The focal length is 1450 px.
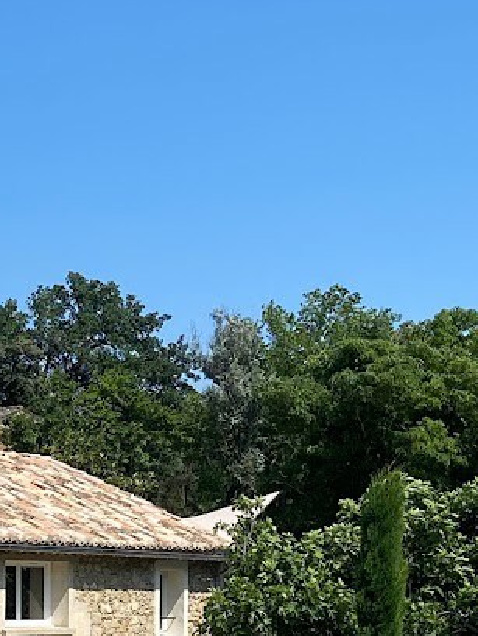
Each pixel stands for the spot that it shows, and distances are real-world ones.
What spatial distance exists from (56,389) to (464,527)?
4046cm

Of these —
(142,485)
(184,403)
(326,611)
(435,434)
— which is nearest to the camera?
(326,611)

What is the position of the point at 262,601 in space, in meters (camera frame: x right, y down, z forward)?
(0.37, 4.49, 22.86)

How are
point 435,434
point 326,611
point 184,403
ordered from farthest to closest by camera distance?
point 184,403 > point 435,434 > point 326,611

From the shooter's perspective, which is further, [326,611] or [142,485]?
[142,485]

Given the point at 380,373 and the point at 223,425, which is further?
the point at 223,425

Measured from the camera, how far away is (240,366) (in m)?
49.4

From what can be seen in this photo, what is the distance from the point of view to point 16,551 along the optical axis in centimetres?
2359

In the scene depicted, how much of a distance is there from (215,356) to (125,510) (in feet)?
73.3

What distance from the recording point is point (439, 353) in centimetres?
2830

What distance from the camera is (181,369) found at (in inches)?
2986

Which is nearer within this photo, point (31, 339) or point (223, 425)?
point (223, 425)

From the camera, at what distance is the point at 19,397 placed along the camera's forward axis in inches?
2855

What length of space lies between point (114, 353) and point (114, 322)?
2274 mm

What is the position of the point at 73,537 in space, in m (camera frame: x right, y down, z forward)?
(-2.86, 3.81, 24.90)

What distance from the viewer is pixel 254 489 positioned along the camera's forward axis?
144 feet

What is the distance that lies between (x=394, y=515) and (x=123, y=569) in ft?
34.7

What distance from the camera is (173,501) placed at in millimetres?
54705

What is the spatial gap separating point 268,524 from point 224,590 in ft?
4.33

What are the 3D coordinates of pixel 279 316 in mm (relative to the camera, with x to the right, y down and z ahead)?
(1181, -39, 42535)

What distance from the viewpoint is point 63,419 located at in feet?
173

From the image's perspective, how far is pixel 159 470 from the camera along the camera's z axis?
5670cm

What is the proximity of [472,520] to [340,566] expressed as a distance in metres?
2.57
